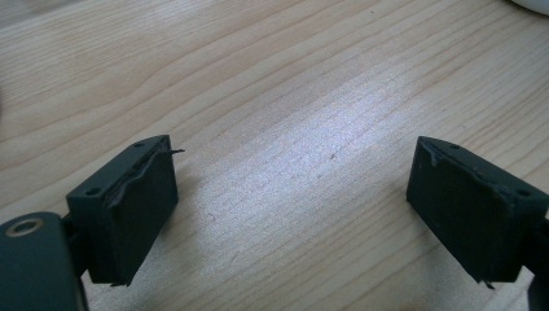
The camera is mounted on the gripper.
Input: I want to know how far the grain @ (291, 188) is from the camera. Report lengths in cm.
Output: 10.5 cm
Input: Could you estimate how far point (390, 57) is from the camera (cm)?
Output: 13.2 cm
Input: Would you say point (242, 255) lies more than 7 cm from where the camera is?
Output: yes
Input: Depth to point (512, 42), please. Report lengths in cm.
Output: 13.7 cm
